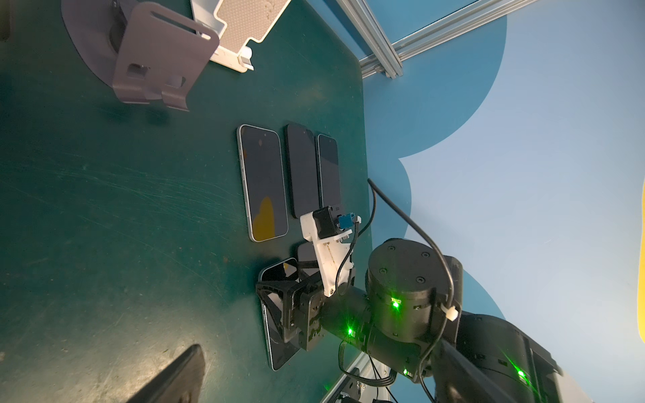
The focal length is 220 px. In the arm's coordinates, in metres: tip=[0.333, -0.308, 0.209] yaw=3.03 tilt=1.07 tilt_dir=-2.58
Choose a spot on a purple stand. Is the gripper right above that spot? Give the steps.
Purple stand: at (157, 59)
Where the gripper would land: (139, 300)
Error right in the picture ≈ -0.021 m (measured parallel to the ground, though from here the point appears right of the landing spot)
Error up in the picture ≈ 0.175 m
Picture right, in the arm's axes = (cos(yaw), sin(yaw)) = (cos(3.03), sin(3.03)) = (-0.994, 0.111)
Picture up, in the arm's axes = (-sin(yaw), cos(yaw)) = (-0.111, -0.994)
Move = error right · picture right + error up · picture up = -0.021 · (-0.994, 0.111) + 0.175 · (-0.111, -0.994) = (0.001, -0.176) m
New position = tip + move = (0.333, -0.308) + (0.001, -0.176) = (0.334, -0.484) m
Distance to move = √(0.001² + (-0.176)²) = 0.176 m
Lined up (within 0.02 m)? 0.176 ≥ 0.02, so no
